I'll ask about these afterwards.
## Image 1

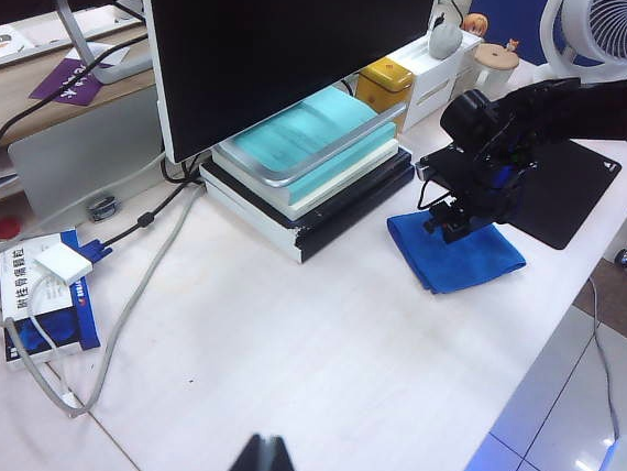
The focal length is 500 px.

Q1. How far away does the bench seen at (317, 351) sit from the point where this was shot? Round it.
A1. Estimated at 63cm.

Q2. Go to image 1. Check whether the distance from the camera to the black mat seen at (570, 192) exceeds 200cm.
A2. No

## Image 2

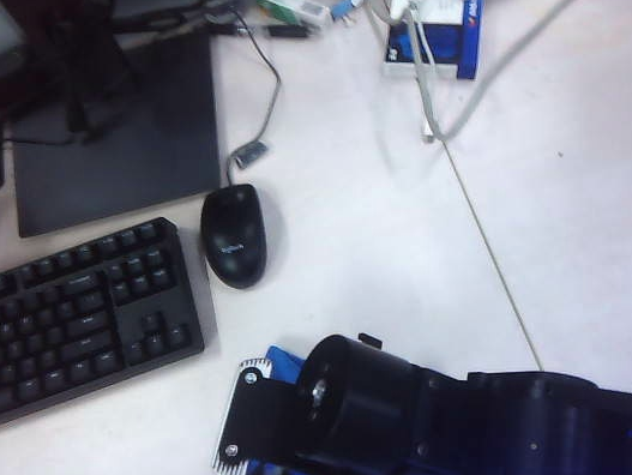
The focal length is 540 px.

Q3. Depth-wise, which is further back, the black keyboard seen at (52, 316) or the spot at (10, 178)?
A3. I think the spot at (10, 178).

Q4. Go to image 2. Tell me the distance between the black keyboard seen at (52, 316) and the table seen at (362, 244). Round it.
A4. Roughly 30cm.

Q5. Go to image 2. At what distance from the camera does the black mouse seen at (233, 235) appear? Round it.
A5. 51cm from the camera.

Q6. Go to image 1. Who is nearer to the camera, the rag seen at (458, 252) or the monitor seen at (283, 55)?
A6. It's the monitor.

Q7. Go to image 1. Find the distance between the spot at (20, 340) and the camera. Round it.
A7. Estimated at 57cm.

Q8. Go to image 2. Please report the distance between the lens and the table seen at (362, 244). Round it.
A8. That's 53cm.

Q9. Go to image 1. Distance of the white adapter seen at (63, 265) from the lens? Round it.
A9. Its depth is about 64cm.

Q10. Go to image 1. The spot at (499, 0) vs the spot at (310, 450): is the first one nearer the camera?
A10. No

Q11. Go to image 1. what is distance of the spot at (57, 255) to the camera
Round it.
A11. It's about 65cm away.

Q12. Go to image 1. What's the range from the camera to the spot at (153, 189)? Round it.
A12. Roughly 80cm from the viewpoint.

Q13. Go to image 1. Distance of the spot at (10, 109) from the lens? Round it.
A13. I'd say 69cm.

